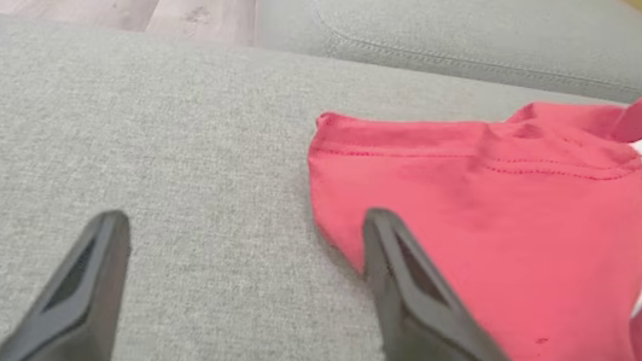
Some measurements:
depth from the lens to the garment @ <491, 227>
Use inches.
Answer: 8.8
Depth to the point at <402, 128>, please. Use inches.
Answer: 9.9
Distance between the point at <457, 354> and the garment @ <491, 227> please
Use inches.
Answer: 5.9
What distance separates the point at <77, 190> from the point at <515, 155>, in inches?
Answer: 6.9
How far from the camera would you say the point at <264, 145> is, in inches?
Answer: 11.6
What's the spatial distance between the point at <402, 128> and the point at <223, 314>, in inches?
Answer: 4.3
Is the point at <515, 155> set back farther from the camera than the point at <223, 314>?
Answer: yes
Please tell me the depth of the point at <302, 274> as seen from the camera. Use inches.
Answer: 8.8
